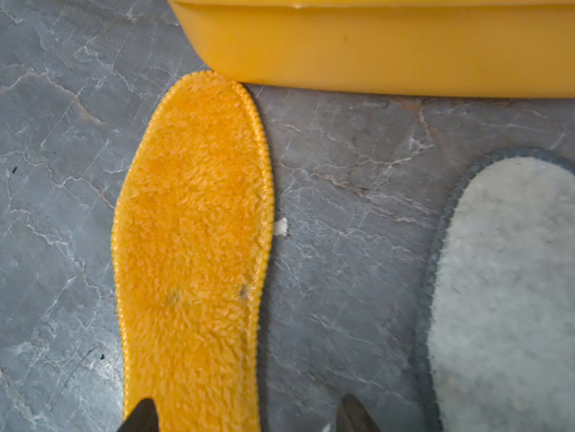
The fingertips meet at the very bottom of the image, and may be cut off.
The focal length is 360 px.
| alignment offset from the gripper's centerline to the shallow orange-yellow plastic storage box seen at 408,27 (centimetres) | 5.6 right / 8.7 up |
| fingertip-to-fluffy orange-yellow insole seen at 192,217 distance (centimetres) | 9.5 |
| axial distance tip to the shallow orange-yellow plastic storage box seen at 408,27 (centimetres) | 7.6 |
